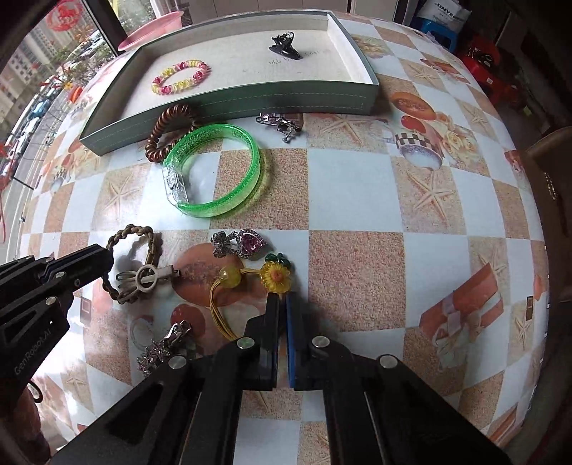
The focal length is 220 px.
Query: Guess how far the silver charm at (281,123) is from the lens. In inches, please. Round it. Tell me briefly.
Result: It's about 6 inches away.
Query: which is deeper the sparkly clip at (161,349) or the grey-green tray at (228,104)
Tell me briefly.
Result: The grey-green tray.
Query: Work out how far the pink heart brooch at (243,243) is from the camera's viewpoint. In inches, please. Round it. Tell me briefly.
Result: Somewhere near 5 inches.
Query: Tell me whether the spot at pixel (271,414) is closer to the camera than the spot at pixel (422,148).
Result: Yes.
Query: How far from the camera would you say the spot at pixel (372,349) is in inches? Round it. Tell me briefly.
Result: That's 5 inches.
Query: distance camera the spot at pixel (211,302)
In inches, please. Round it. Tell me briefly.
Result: 5 inches.
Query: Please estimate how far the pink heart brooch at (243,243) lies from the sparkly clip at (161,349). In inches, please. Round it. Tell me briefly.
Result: 4 inches or so.
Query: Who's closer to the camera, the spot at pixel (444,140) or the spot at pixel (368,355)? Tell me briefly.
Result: The spot at pixel (368,355) is nearer.
